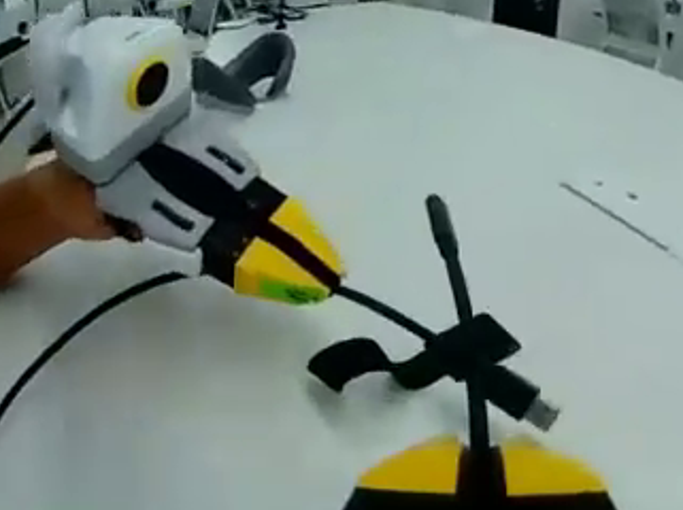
Q: What's the camera's distance to the strap at (409, 362)? Tell me briefly.
A: The range from the camera to the strap at (409, 362) is 0.228 m.
Q: Roughly how far is point (158, 468) from the strap at (409, 362) in the actual scene? Tell me briefly.
A: From point (158, 468) to the strap at (409, 362) it is 0.145 m.
Q: What is the distance between the camera and point (571, 90)? Tell me briefly.
A: Seen from the camera, point (571, 90) lies at a depth of 0.593 m.
